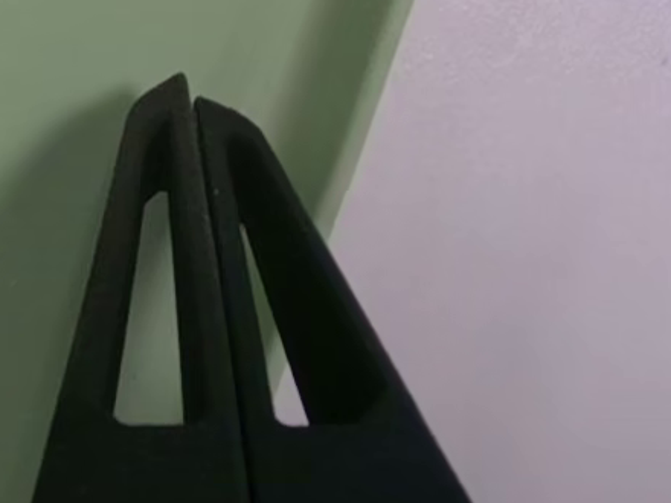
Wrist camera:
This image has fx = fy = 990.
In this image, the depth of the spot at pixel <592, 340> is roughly one hundred sixty-five millimetres.
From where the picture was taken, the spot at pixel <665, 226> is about one hundred sixty-three millimetres away.
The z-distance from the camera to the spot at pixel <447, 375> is one hundred fifty-seven millimetres.
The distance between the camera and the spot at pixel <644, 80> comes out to one hundred fifty-five millimetres.
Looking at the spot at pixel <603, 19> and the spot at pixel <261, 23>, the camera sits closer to the spot at pixel <261, 23>.
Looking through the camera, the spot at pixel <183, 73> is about one hundred twenty-seven millimetres away.
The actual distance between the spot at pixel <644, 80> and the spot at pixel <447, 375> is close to fifty-two millimetres.
